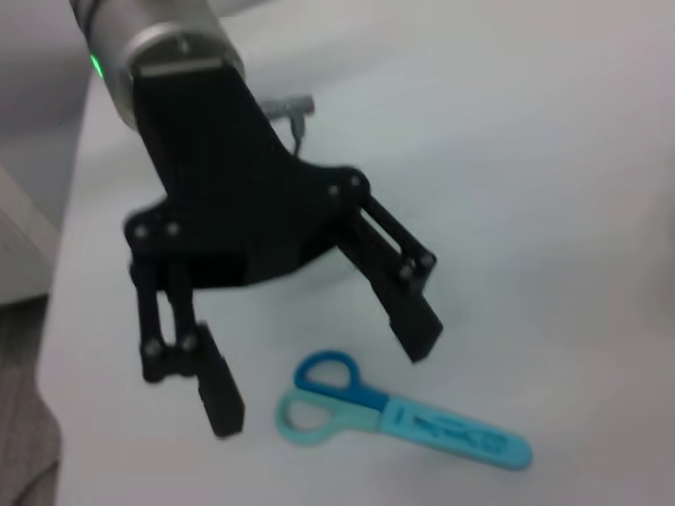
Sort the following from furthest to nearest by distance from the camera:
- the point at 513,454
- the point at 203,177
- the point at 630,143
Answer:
the point at 630,143 > the point at 513,454 > the point at 203,177

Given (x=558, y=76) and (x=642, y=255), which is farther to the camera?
(x=558, y=76)

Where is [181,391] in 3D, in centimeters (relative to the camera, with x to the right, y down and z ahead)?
(-8.8, 7.4, 34.7)

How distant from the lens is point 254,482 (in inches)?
11.82

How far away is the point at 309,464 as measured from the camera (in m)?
0.299

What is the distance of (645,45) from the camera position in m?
0.442

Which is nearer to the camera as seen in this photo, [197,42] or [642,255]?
[197,42]

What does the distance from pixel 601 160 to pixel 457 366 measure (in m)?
0.162

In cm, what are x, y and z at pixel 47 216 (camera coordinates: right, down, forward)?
(-34.6, -4.5, 75.2)

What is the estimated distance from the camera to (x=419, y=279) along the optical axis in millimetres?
226

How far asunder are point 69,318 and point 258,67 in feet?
0.902

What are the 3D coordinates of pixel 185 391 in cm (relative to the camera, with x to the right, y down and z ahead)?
(-8.6, 7.4, 34.6)

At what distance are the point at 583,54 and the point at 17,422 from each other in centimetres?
138.6

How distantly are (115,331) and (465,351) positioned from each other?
0.212 m

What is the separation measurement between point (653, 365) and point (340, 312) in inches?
6.16

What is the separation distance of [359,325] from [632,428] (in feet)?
0.459

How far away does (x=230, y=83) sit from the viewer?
0.255 m

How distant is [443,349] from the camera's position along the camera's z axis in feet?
1.057

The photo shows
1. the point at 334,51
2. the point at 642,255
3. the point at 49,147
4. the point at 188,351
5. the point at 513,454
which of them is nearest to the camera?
the point at 188,351

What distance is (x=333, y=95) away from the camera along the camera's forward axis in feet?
1.651

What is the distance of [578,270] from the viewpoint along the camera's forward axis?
0.333 m

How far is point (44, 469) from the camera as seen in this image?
1.299 meters

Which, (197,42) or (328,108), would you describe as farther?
(328,108)
